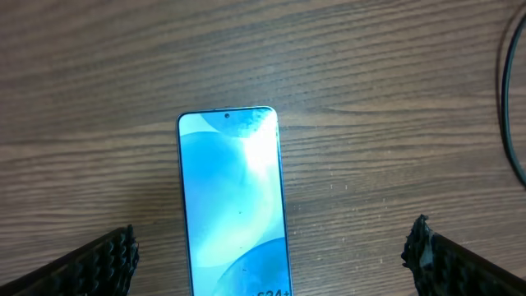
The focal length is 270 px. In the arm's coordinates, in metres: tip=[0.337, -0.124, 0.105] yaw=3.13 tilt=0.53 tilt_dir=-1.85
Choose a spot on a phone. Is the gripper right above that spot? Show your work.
Phone: pixel (234, 206)
Where the gripper would land: (240, 199)
Gap right in the picture ≈ -0.004 m
Gap up in the picture ≈ -0.005 m
Picture right, in the arm's axes = (cos(yaw), sin(yaw)) = (cos(3.13), sin(3.13)) = (-1.000, 0.012)
Picture up, in the arm's axes = (-sin(yaw), cos(yaw)) = (-0.012, -1.000)
Move = gap right × picture right + gap up × picture up = -0.004 × (-1.000, 0.012) + (-0.005) × (-0.012, -1.000) = (0.004, 0.005) m
Goal = tip + move = (0.337, -0.124) + (0.004, 0.005) = (0.341, -0.119) m
Length of the move = √(0.004² + 0.005²) = 0.006 m
Lined up (within 0.02 m)? 0.006 < 0.02, so yes
